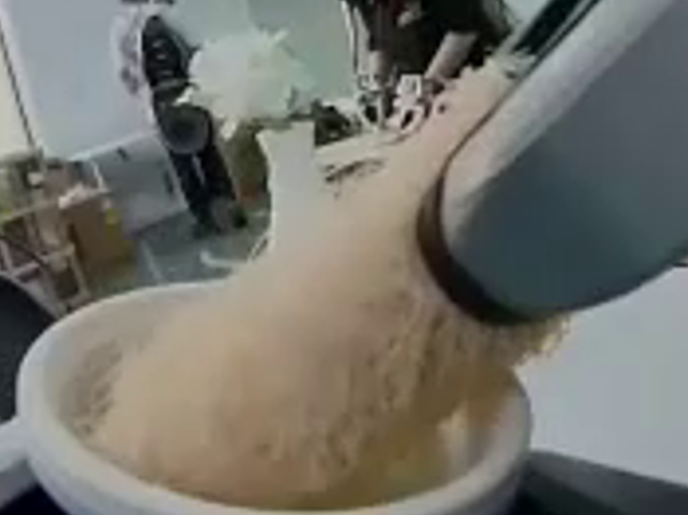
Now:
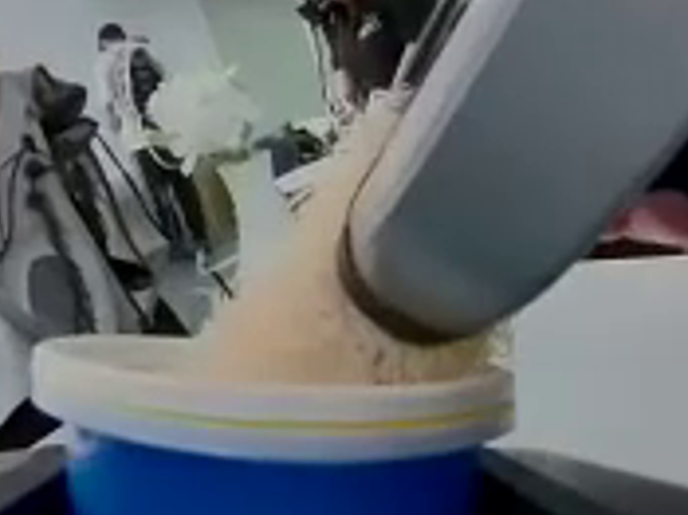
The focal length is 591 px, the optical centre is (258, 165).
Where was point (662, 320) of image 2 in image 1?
out of view
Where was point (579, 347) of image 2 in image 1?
[620, 356]
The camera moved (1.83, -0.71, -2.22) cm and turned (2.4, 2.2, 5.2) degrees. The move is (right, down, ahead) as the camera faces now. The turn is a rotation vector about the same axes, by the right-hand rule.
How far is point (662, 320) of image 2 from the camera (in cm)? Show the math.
Same point in image 1: out of view, so can't triangulate
Depth ≈ 41.6 cm
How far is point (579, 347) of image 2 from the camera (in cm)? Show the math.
Same point in image 1: (620, 356)
Lens distortion: too large to triangulate
Depth ≈ 42.8 cm
